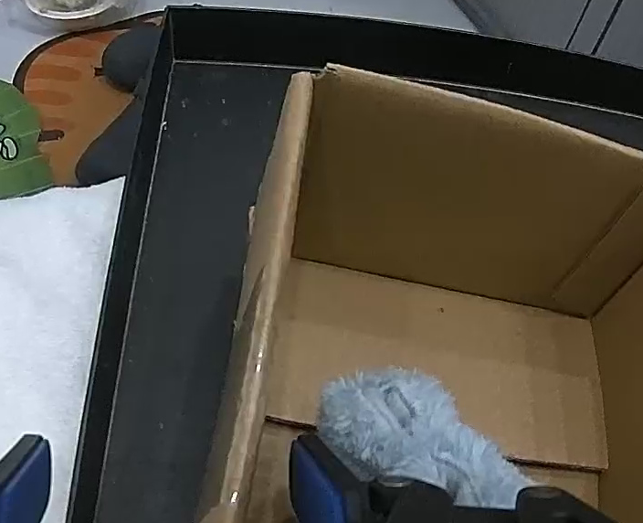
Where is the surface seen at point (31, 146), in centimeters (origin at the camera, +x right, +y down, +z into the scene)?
(-39.3, -16.2, 86.5)

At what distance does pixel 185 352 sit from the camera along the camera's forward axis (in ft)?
0.81

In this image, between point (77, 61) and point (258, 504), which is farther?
point (77, 61)

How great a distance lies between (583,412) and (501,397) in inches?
1.49

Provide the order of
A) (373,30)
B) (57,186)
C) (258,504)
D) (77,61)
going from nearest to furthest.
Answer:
1. (258,504)
2. (373,30)
3. (57,186)
4. (77,61)

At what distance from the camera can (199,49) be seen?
1.114 feet

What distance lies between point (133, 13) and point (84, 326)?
96.6 centimetres

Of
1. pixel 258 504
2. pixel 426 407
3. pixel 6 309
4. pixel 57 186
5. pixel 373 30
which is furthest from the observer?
pixel 57 186

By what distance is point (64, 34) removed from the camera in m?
1.02

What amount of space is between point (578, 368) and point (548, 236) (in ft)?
0.20

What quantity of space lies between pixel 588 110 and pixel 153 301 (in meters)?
0.27

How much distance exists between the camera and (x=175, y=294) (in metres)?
0.26

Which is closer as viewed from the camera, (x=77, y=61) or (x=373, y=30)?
(x=373, y=30)

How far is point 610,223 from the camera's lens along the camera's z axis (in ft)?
0.77

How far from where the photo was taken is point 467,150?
0.22 meters

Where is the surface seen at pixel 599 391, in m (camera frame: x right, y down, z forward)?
(0.118, 0.052, 0.263)

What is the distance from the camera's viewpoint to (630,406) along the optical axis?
242 mm

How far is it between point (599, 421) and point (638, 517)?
5.0 cm

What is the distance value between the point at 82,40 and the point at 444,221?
3.093ft

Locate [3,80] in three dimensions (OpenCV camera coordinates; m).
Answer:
(-0.479, -0.288, 0.939)

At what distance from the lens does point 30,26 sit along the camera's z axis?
1.01 metres

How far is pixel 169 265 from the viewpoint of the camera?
0.880 feet

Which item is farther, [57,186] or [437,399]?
[57,186]
